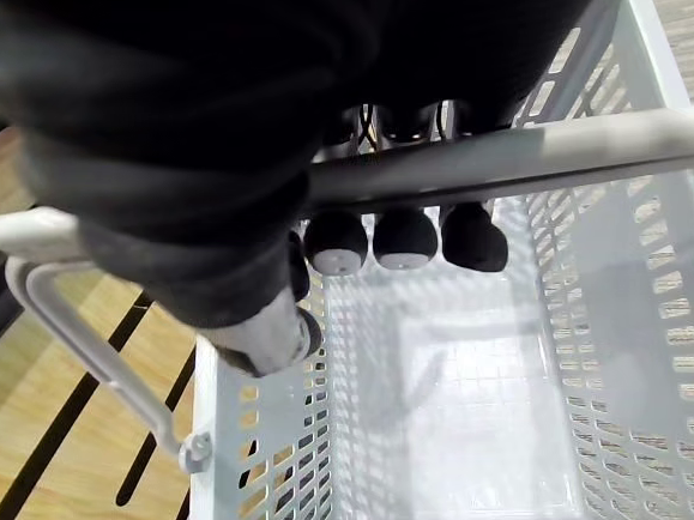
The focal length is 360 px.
Question: The spot at [417, 326] from the basket at [259, 453], distance? (Unit: centimeters)
Answer: 19.1 cm

Question: From this vantage point, how far off is the basket at [259, 453]? (Unit: centimeters)
Answer: About 20.9 cm from the camera.

Question: what is distance of the spot at [417, 326] to the camera
(Unit: centimeters)
Answer: Its depth is about 34.8 cm.

Question: depth of the spot at [390, 332]
(Unit: centimeters)
Answer: Approximately 35.0 cm.

Question: Which of the spot at [565, 124] and the spot at [486, 223] is at the greater distance from the camera?
Answer: It's the spot at [486, 223].

Question: Out of the spot at [561, 314] and the spot at [611, 55], which one is the farther away?
Answer: It's the spot at [561, 314].

Question: Can you tell how far the spot at [462, 449] is from the camera? (Unit: centimeters)
Answer: Maybe 31.5 cm.

